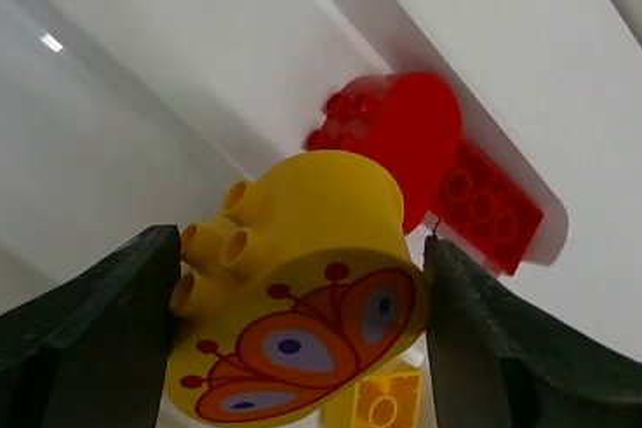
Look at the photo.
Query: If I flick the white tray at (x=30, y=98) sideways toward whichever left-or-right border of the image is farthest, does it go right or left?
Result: right
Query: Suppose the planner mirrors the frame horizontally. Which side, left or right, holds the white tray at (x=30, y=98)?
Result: right
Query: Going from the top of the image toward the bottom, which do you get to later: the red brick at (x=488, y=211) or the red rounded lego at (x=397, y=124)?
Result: the red brick
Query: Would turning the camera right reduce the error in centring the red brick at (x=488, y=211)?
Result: yes
